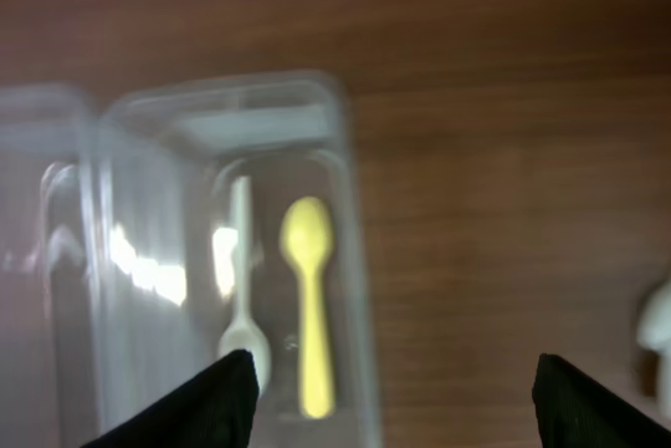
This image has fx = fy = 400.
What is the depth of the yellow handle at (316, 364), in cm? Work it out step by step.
Actual size ≈ 10.4 cm
Opposite edges: (316, 273), (316, 418)
Apparent size = 418 - 273 = 145 px
Depth = focal length × actual size / apparent size = 400 × 10.4 / 145 = 28.7 cm
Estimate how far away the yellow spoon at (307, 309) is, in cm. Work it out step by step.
Actual size ≈ 16.1 cm
Opposite edges: (306, 197), (308, 417)
Apparent size = √((308 - 306)² + (417 - 197)²) = 220 px
Depth = focal length × actual size / apparent size = 400 × 16.1 / 220 = 29.3 cm
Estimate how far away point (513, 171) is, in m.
0.306
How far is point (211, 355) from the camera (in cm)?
30.5
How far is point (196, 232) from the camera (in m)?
0.311
